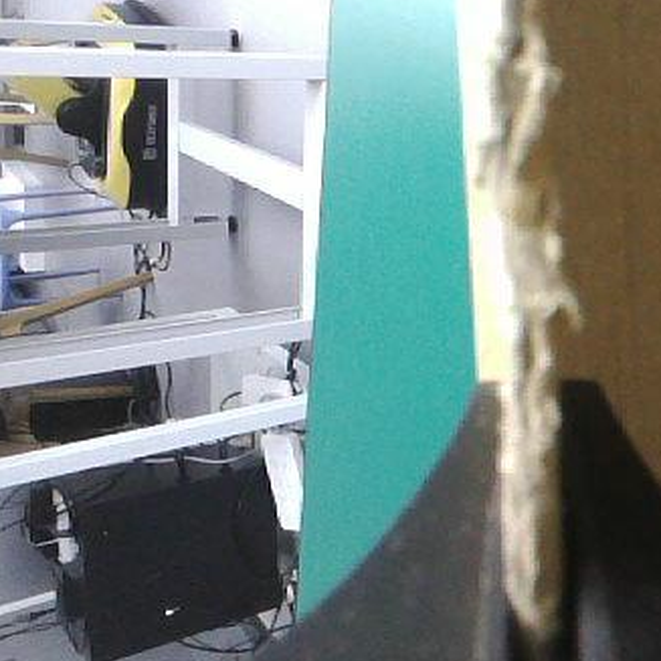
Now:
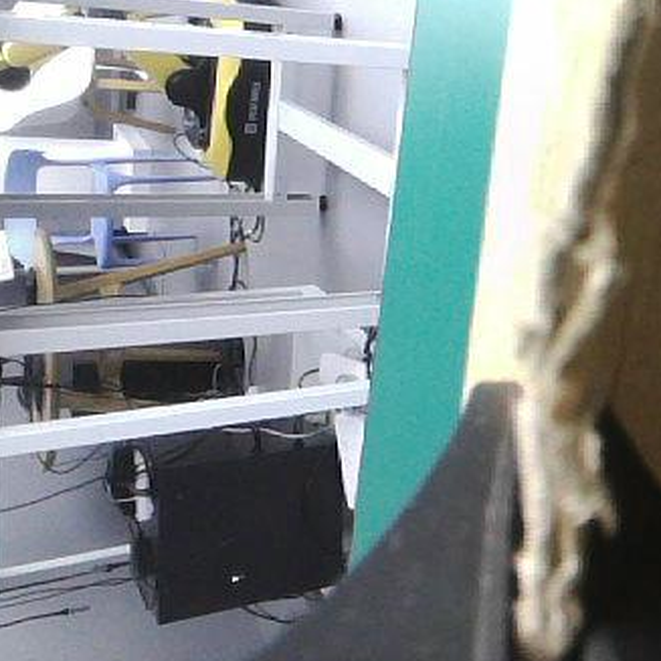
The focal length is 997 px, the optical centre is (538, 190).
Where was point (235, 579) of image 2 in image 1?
[169, 612]
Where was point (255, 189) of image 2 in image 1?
[159, 214]
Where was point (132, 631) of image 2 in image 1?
out of view
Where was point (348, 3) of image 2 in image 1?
[244, 18]
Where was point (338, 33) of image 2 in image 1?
[236, 48]
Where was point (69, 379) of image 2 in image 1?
out of view
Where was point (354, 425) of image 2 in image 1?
[283, 444]
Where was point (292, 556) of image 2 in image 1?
[226, 584]
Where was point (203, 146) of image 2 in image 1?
[100, 175]
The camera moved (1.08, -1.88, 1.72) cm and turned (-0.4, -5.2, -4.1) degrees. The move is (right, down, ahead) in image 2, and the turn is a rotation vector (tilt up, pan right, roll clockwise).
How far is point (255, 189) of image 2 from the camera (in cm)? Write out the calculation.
Match in image 1: (159, 214)
Lens distortion: small
With the camera's turn undone = (159, 214) rotated by (0.4, 5.2, 4.1) degrees = (259, 183)
Parallax in y = 183 - 189 = -6 px, too small to triangulate
Depth: about 336.1 cm
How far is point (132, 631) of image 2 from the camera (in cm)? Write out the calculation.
Match in image 1: out of view, so can't triangulate
Depth: about 256.4 cm
